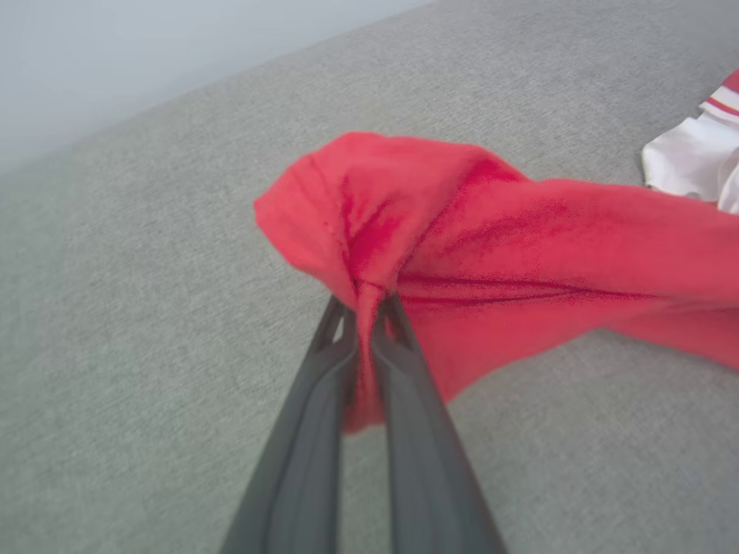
Q1. Of pixel <23, 349> and pixel <563, 416>, which one is farther from the camera?
A1. pixel <23, 349>

Q2. Of pixel <544, 374> and pixel <532, 63>, which one is farther from the camera?
A2. pixel <532, 63>

Q3. How far from the camera would you say pixel <37, 299> is in centimetres?
A3. approximately 20.7 cm

Q4. How far does pixel <141, 312> lie from the point of view of this shot in centimetres?
A4. approximately 19.5 cm

Q5. Does pixel <10, 348> lie beyond 8 cm of the camera? (yes/no)
A5. yes

Q6. How far is pixel <544, 374> from pixel <37, 299> in centimetres?
A6. approximately 26.5 cm

